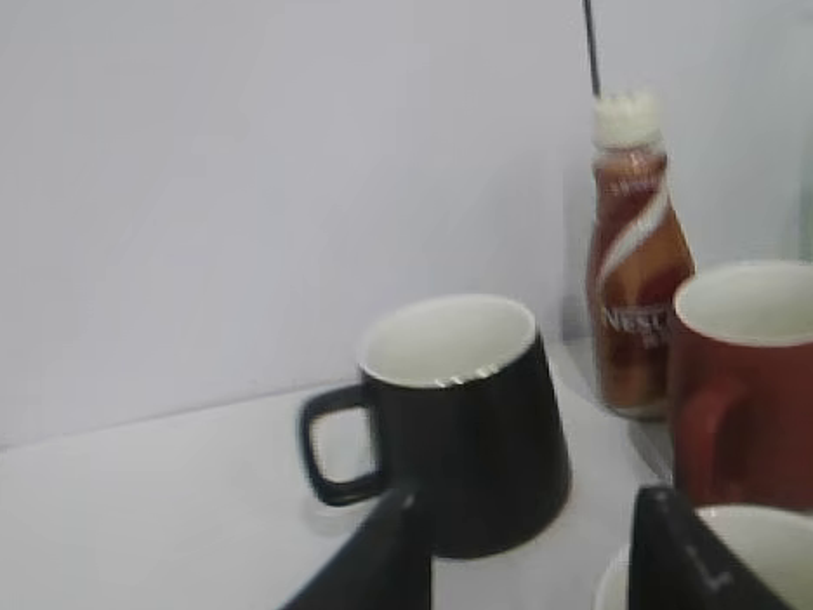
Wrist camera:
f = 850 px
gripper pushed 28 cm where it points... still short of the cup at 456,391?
no
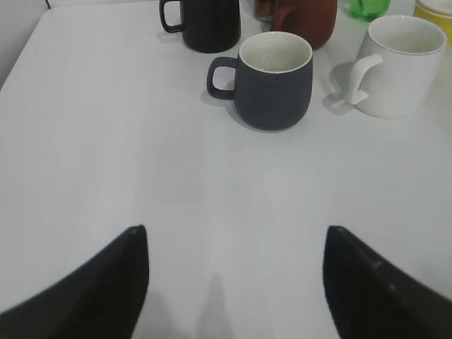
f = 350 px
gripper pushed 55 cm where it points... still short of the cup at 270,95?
no
